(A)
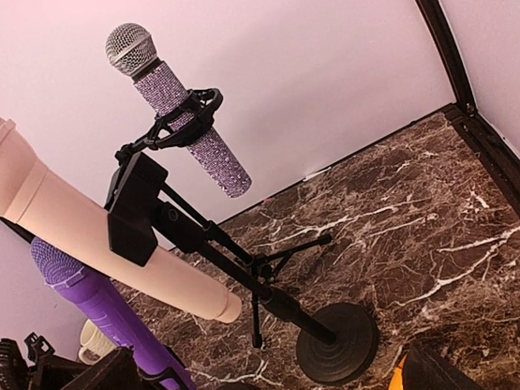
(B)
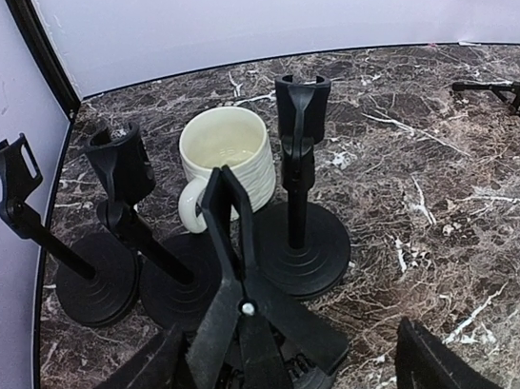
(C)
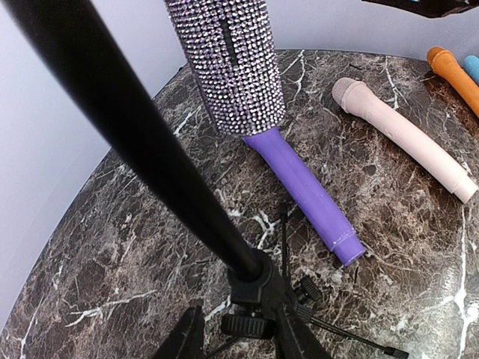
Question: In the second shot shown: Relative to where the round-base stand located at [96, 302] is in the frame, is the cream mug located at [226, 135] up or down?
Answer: up

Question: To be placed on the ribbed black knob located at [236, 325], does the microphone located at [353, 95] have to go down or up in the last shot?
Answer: down

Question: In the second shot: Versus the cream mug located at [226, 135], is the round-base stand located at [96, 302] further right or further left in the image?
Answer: left

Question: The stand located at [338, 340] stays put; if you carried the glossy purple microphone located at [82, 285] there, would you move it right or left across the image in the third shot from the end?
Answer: right

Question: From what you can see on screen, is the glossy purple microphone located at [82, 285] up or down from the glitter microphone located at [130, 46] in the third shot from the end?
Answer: down

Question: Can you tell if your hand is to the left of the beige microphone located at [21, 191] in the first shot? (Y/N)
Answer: N

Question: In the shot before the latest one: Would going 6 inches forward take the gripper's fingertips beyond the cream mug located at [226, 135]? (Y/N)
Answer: N

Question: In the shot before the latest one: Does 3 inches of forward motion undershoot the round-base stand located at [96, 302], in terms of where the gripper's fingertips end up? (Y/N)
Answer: Y

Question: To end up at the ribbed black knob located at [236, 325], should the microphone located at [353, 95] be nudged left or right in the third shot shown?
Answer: left

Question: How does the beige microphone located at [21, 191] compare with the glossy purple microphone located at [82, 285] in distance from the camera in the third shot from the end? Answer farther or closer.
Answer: closer

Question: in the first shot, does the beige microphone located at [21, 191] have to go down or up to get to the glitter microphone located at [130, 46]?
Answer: up

